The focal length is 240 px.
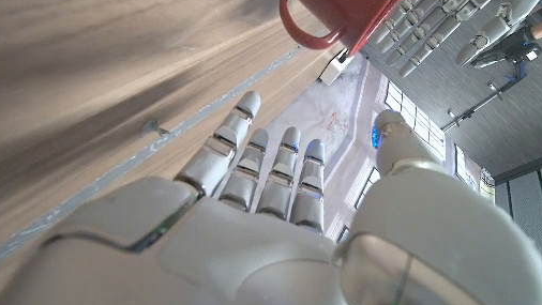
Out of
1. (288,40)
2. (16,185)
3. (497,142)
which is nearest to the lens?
(16,185)

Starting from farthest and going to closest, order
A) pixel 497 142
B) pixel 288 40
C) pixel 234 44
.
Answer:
pixel 497 142, pixel 288 40, pixel 234 44

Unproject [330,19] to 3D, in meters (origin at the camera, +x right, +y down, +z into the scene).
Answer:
(0.045, -0.092, 0.179)

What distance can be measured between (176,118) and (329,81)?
0.73 metres

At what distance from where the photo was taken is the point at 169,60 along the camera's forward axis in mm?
155

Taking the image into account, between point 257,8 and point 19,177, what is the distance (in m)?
0.18

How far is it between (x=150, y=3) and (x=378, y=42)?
34.2cm

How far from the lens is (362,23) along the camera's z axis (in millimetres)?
164

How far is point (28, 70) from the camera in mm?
95

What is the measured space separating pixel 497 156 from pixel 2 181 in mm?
2726

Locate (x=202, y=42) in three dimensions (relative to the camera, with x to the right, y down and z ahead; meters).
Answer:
(-0.046, -0.070, 0.169)

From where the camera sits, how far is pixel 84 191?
177mm

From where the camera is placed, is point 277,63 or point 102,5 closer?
point 102,5

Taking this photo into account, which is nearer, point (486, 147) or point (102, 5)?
point (102, 5)

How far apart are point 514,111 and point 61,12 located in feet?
8.26

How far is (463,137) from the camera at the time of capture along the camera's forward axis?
198.3 cm

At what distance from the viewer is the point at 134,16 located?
115mm

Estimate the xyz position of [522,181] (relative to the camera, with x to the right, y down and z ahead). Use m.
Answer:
(2.036, 0.217, 1.797)

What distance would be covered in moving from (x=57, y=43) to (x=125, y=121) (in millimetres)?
68

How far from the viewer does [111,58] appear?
0.395 feet

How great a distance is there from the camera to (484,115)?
5.941ft

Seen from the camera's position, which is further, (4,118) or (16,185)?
(16,185)

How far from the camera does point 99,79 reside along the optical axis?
123mm
